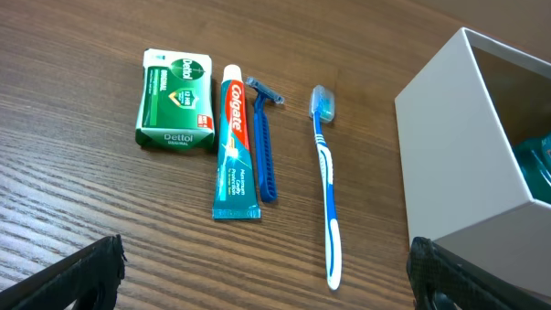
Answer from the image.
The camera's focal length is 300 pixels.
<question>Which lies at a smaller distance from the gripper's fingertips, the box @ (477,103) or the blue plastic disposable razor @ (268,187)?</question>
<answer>blue plastic disposable razor</answer>
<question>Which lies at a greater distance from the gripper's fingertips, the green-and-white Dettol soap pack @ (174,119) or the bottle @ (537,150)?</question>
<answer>bottle</answer>
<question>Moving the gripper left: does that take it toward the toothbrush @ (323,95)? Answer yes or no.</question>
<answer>No</answer>
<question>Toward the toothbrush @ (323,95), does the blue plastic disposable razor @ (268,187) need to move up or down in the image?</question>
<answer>up</answer>
